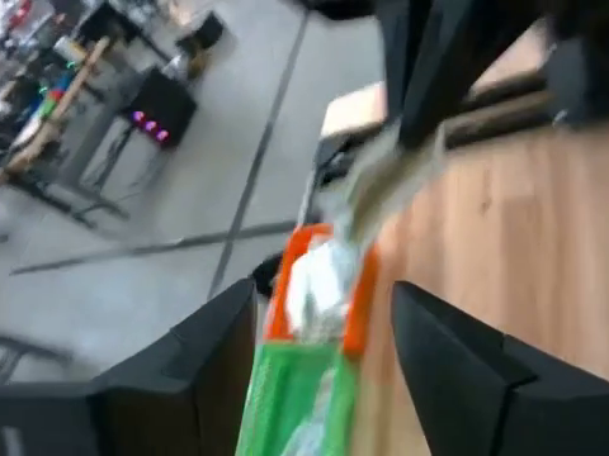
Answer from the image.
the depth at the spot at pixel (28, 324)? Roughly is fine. It's about 130 inches away.
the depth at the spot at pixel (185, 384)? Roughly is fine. It's about 2 inches away.
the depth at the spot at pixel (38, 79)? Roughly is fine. It's about 127 inches away.
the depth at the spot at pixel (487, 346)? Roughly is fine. It's about 3 inches away.
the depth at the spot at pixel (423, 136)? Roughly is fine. It's about 6 inches away.
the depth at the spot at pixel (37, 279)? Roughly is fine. It's about 146 inches away.
